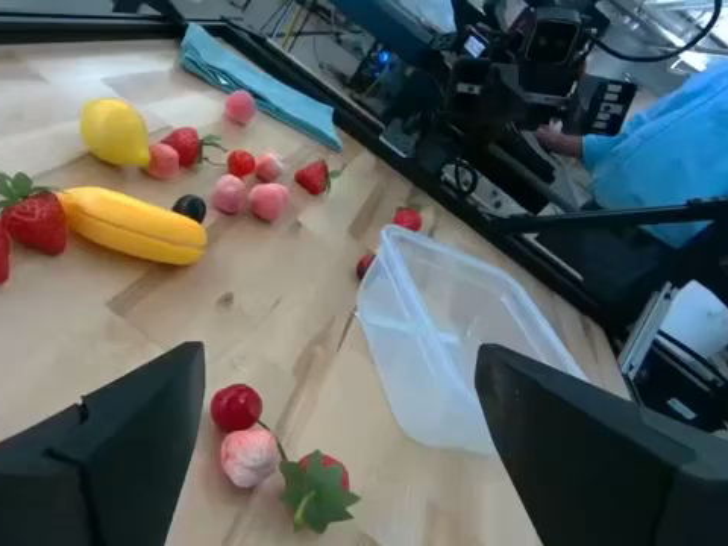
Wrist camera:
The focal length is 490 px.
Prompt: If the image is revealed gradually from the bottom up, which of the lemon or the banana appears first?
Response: the banana

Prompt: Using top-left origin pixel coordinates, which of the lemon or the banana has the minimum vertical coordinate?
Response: the lemon

